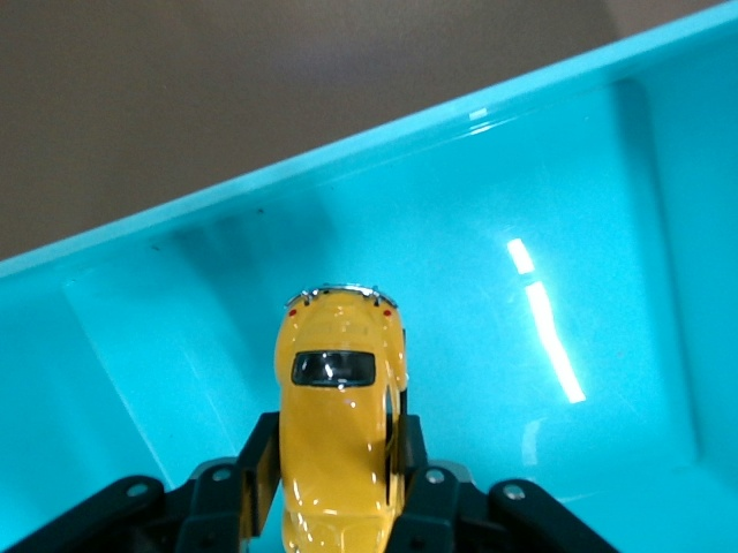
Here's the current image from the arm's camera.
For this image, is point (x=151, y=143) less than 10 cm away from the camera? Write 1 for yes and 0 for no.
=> 0
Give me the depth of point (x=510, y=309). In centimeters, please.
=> 23.0 cm, roughly.
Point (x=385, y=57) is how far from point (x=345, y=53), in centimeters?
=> 1.8 cm
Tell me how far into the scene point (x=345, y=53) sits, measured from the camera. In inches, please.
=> About 7.8 in.
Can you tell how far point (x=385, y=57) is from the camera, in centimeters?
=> 19.8 cm from the camera.
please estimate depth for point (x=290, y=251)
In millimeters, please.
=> That's 222 mm.
